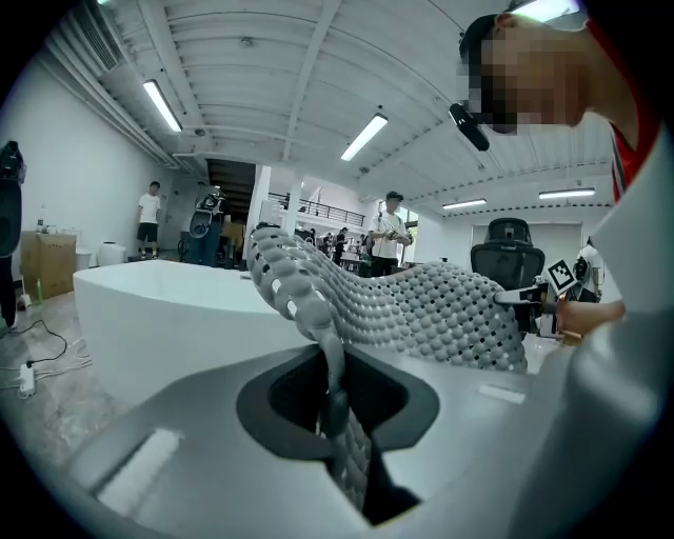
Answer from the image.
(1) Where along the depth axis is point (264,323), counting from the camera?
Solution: Point (264,323) sits about 49.2 centimeters away.
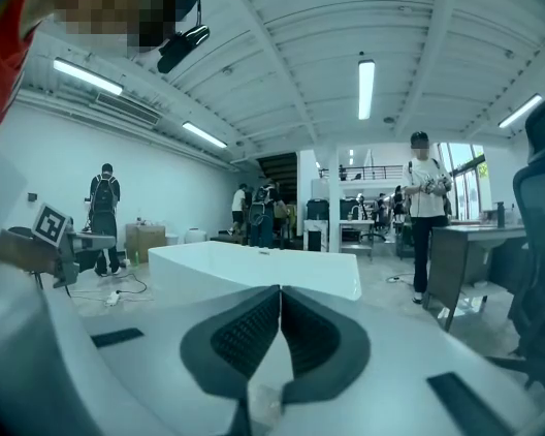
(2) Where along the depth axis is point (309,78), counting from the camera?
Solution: Point (309,78) sits about 180.4 centimeters away.
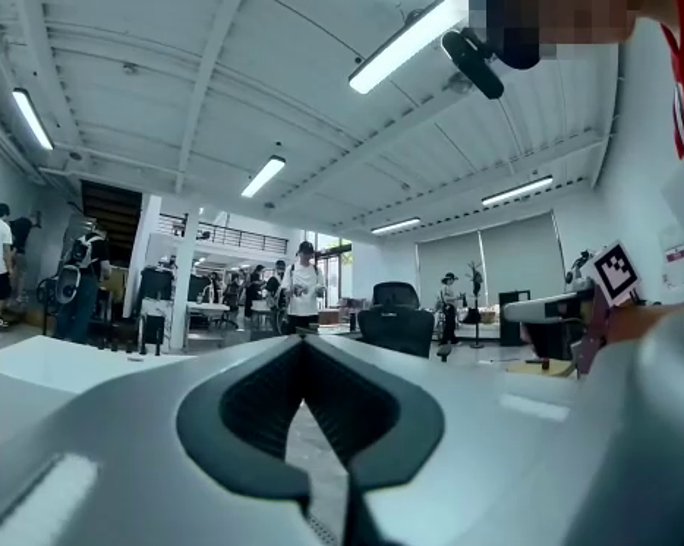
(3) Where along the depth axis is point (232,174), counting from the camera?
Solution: Point (232,174) sits about 305.1 centimeters away.
